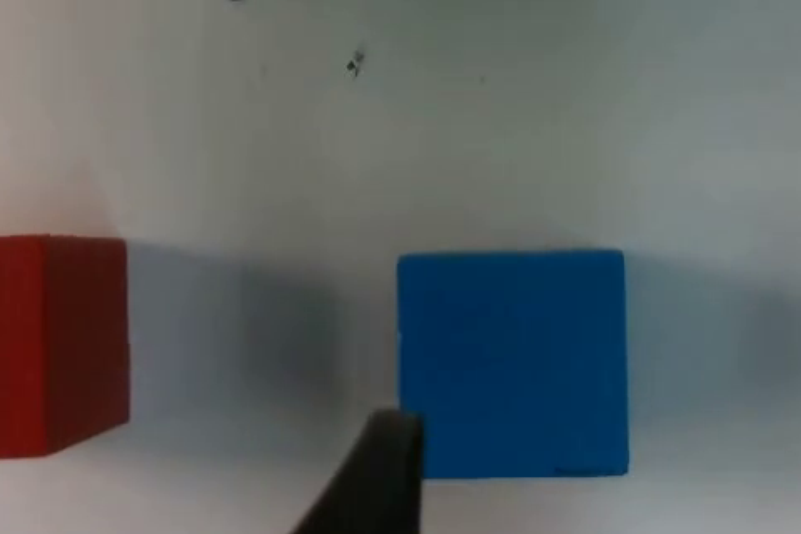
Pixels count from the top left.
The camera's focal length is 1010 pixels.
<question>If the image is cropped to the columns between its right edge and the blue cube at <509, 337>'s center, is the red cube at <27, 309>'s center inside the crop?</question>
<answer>no</answer>
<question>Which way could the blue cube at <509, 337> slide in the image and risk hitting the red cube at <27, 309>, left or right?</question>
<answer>left</answer>
